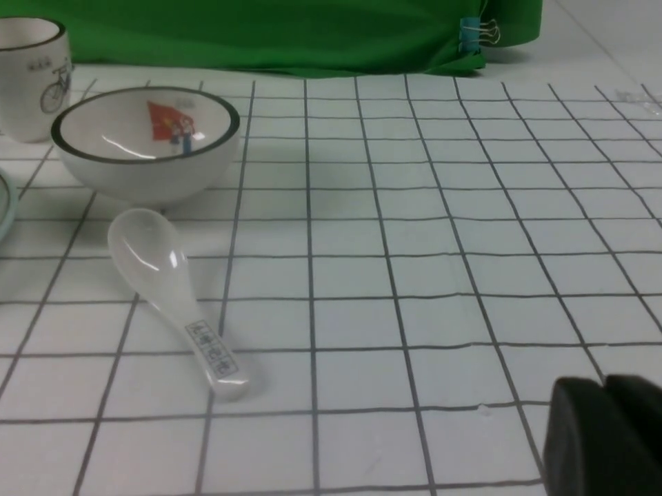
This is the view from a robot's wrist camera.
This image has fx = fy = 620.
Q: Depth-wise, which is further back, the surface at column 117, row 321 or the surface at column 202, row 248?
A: surface at column 202, row 248
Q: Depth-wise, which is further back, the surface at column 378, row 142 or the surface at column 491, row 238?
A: surface at column 378, row 142
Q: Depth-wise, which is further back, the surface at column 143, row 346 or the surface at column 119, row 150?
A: surface at column 119, row 150
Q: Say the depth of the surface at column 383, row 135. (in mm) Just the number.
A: 523
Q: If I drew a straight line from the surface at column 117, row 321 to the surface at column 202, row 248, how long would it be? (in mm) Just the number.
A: 73
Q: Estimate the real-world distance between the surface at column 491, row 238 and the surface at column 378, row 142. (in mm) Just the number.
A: 149
